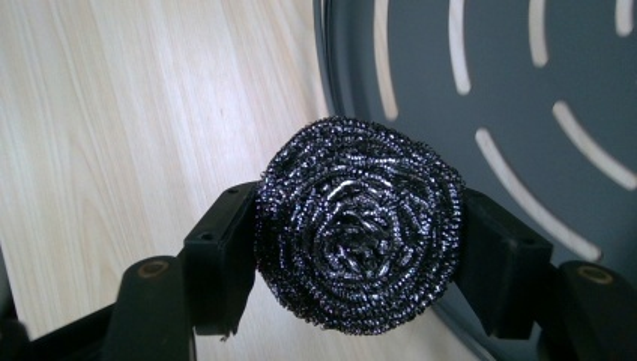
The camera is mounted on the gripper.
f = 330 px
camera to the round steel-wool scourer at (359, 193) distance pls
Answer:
That's 67 mm.
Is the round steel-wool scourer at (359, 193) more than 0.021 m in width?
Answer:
Yes.
